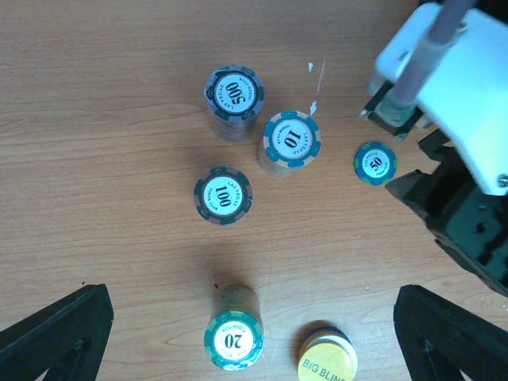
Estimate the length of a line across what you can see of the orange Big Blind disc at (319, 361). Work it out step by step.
Real size ~ 4.4 cm
Edge pixels: (299, 361), (352, 361)
Size in the image = 352 - 299 = 53 px
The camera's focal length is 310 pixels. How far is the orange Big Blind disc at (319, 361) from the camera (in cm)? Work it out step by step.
Depth = focal length * real size / size in the image = 310 * 4.4 / 53 = 25.7 cm
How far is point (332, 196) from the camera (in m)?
0.282
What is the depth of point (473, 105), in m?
0.121
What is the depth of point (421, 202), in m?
0.155
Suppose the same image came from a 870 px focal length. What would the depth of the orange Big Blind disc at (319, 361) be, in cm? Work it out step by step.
Depth = focal length * real size / size in the image = 870 * 4.4 / 53 = 72.2 cm
